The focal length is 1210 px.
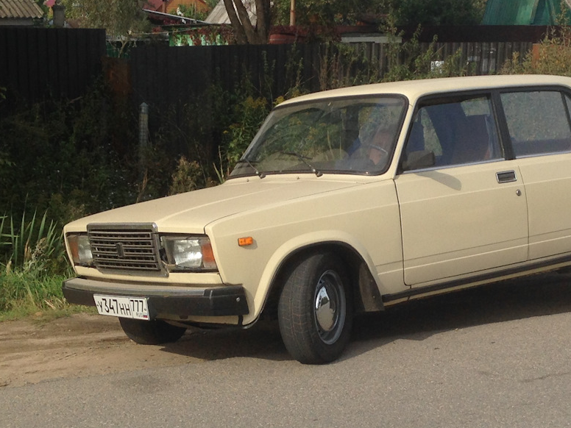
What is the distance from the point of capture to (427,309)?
8600 millimetres

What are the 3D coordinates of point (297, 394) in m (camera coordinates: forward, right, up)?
(6.28, 0.07, -0.94)

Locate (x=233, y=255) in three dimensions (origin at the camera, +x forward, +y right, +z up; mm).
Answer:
(6624, -280, -227)

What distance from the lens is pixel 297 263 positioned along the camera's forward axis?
6.90m

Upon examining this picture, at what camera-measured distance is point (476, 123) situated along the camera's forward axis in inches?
309

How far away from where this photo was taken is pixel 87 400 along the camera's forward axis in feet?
20.9

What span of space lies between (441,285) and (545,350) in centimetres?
80

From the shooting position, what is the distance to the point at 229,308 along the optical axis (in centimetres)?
660

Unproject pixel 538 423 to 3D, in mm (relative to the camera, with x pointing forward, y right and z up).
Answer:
(5547, 1181, -979)

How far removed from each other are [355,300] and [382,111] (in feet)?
4.19

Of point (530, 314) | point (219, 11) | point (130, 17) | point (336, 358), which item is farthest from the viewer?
point (219, 11)

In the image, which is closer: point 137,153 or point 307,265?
point 307,265

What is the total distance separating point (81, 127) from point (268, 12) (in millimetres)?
13397

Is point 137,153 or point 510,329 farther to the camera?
point 137,153

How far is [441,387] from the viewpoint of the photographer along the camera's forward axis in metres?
6.31

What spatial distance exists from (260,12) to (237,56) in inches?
462

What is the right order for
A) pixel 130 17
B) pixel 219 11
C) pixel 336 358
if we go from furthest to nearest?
pixel 219 11 → pixel 130 17 → pixel 336 358

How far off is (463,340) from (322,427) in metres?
2.04

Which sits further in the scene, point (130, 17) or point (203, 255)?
point (130, 17)

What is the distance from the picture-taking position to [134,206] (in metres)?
7.58

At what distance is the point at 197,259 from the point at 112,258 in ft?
2.38

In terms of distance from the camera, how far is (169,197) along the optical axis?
782cm

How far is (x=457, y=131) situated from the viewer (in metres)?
7.76
